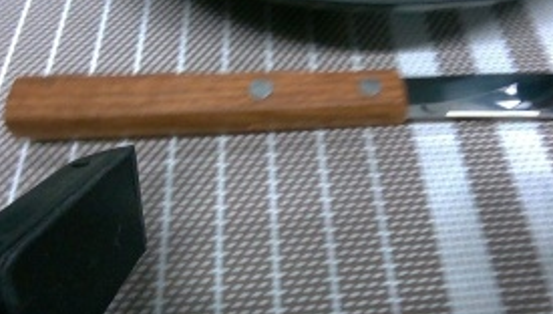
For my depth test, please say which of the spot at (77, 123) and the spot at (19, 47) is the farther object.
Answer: spot at (19, 47)
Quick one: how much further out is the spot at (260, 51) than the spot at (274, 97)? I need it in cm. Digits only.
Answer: 2.1
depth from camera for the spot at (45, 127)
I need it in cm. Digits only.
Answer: 11.2
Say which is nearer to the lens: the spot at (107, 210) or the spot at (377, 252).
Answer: spot at (107, 210)
